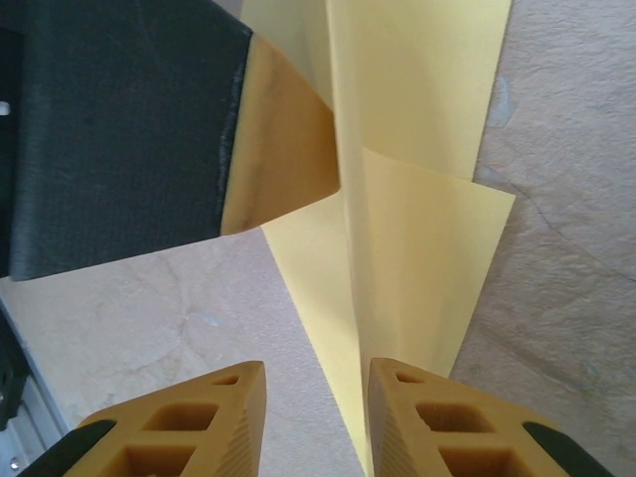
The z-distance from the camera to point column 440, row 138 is 107 millimeters.
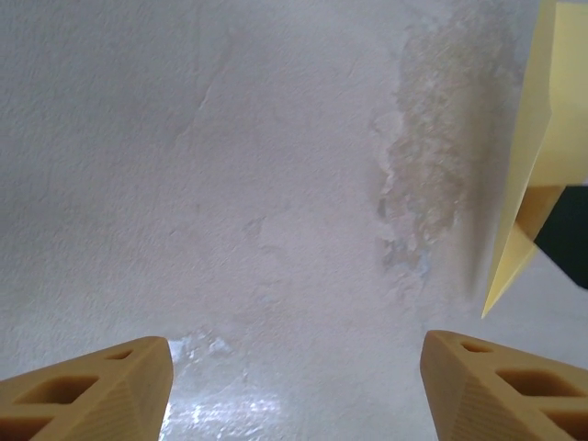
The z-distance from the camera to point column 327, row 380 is 195 millimeters.
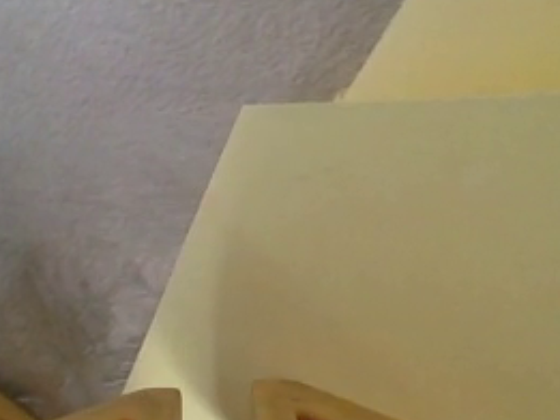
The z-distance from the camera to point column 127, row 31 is 104 millimeters.
